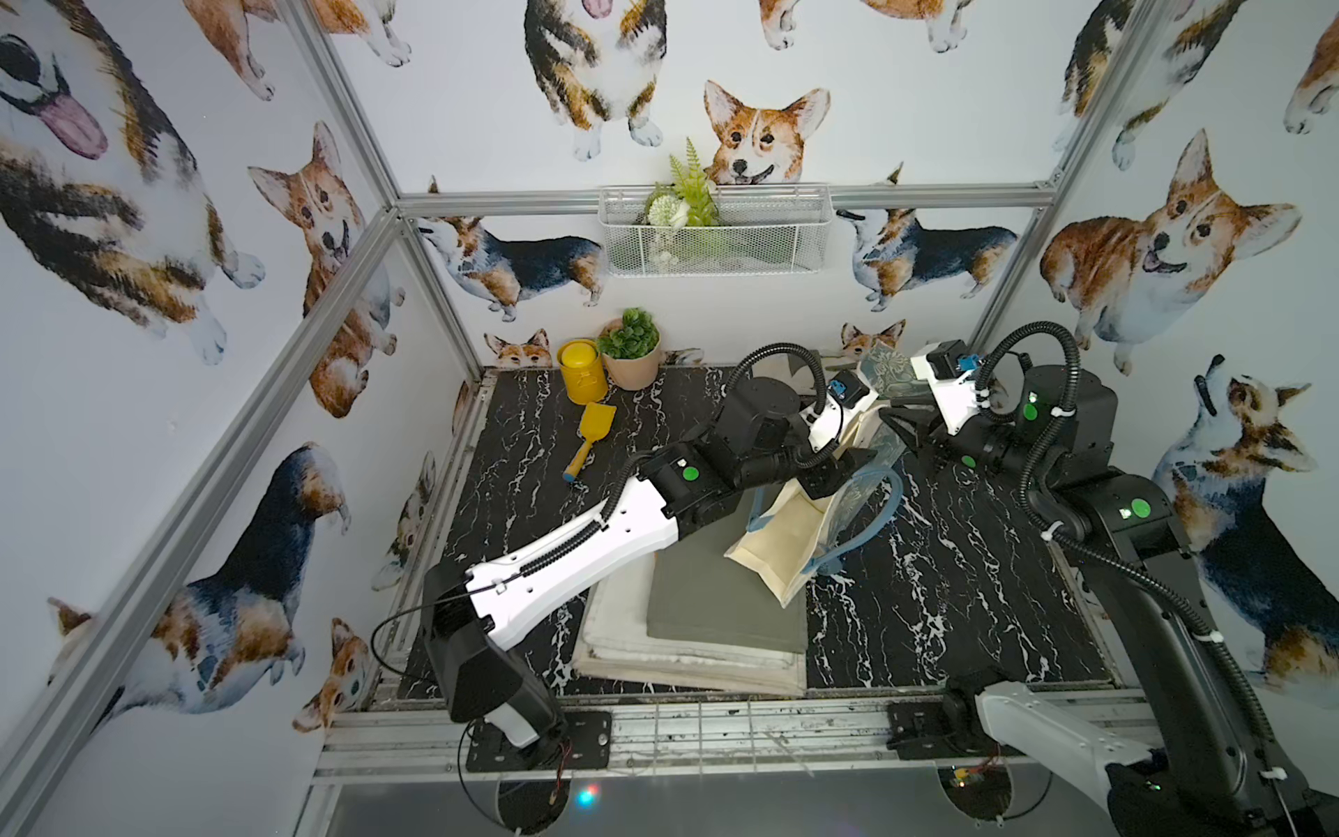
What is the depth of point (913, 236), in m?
1.041
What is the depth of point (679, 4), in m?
0.749
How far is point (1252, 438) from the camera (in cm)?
64.7
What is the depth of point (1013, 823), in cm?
70.0
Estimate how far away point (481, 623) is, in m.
0.409
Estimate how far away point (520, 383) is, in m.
1.214
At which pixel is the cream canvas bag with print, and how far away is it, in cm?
(719, 677), 79.0 cm
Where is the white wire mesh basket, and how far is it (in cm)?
(766, 229), 86.0 cm
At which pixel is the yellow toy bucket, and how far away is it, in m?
(586, 384), 1.111 m
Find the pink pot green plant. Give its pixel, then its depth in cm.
(630, 345), 108.8 cm
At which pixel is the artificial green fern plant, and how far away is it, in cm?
(681, 214), 83.1 cm
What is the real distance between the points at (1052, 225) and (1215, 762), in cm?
90.0
